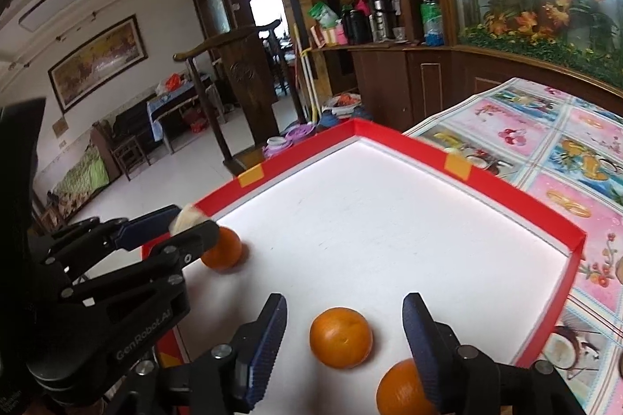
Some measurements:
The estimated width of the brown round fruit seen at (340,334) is 3 centimetres.
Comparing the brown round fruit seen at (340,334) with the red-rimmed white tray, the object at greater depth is the red-rimmed white tray.
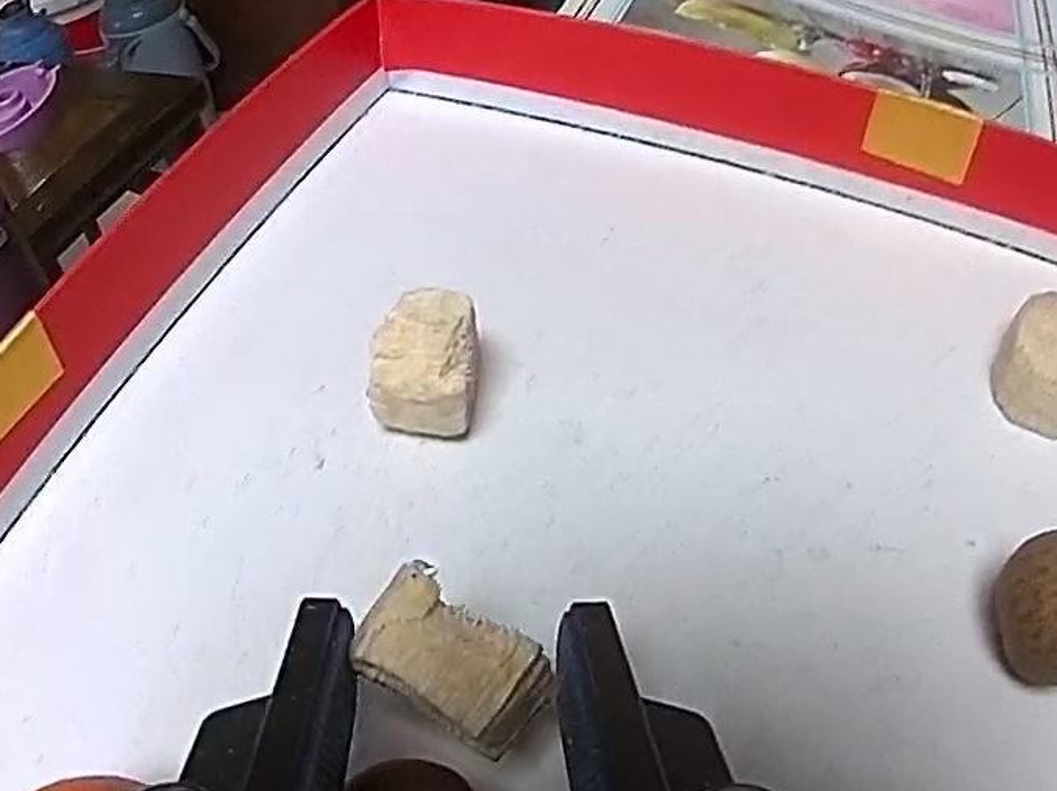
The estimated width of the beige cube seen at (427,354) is 2 centimetres.
